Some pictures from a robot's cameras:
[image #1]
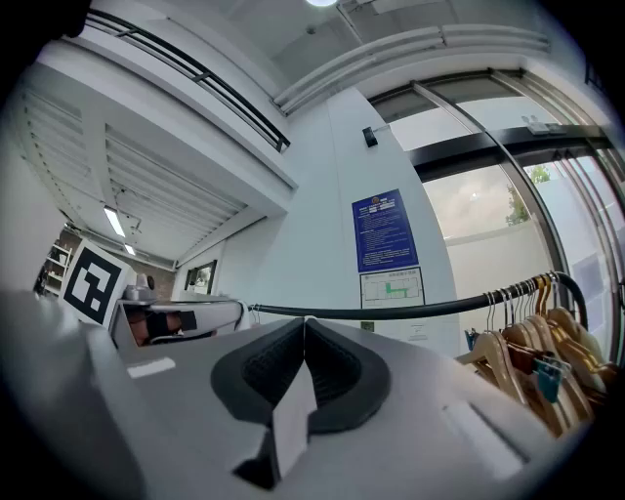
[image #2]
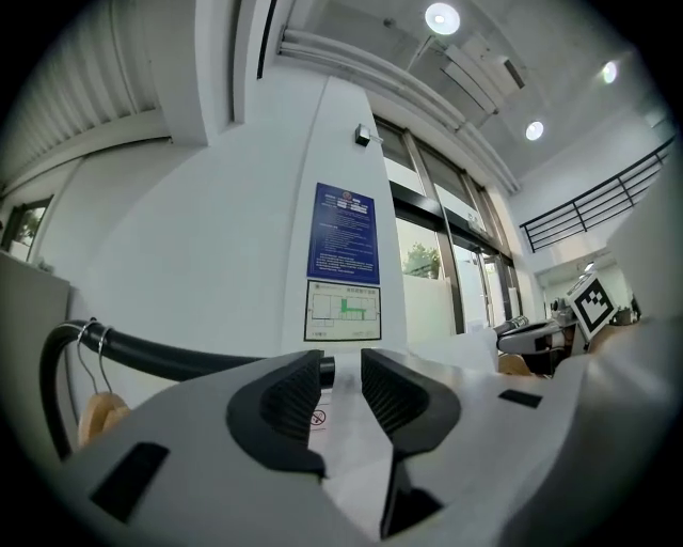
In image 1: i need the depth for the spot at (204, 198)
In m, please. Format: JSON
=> {"value_m": 1.48}
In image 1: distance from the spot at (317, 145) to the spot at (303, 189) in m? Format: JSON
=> {"value_m": 0.63}
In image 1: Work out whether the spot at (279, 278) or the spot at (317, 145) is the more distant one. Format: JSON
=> {"value": "spot at (317, 145)"}
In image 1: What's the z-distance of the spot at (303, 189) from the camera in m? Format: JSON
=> {"value_m": 1.28}
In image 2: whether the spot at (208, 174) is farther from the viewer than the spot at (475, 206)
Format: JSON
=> {"value": false}
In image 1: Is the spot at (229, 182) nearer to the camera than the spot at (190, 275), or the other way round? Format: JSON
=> {"value": "spot at (229, 182)"}
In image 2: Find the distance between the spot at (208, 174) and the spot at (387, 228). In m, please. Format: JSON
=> {"value_m": 0.86}
